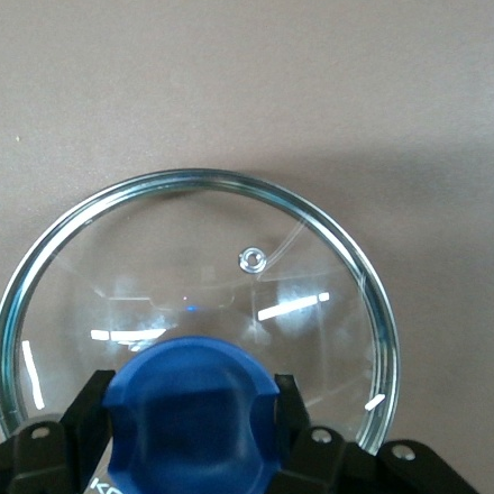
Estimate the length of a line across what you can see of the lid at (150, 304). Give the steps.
Actual size ≈ 15.2 cm
Opposite edges: (4, 298), (391, 315)
Size in pixels = √((391 - 4)² + (315 - 298)²) = 387 px
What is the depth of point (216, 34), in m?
0.207
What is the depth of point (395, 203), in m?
0.219
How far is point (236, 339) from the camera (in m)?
0.204
